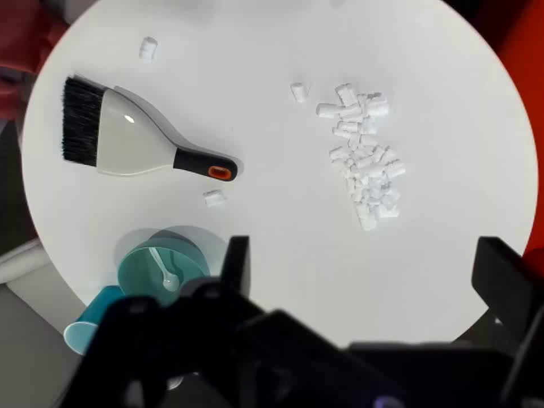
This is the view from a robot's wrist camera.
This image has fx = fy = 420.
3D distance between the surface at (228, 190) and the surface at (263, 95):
18.3 cm
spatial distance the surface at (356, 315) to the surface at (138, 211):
48.8 cm
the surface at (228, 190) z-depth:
74.6 cm
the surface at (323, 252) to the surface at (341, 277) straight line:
7.1 cm
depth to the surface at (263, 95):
65.7 cm
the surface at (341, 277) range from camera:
82.2 cm
